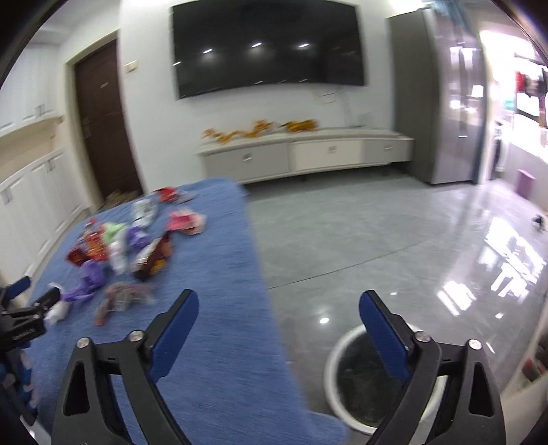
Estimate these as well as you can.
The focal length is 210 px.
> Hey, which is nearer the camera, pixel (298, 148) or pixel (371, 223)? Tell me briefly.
The nearer to the camera, of pixel (298, 148) and pixel (371, 223), is pixel (371, 223).
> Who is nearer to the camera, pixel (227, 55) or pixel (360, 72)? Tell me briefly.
From the camera's viewpoint, the closer of pixel (227, 55) and pixel (360, 72) is pixel (227, 55).
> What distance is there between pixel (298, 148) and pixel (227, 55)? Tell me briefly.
Between pixel (298, 148) and pixel (227, 55), the distance is 90.2 centimetres.
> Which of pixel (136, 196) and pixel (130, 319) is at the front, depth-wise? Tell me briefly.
Between pixel (136, 196) and pixel (130, 319), the one closer to the camera is pixel (130, 319).
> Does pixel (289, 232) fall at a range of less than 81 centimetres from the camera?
no
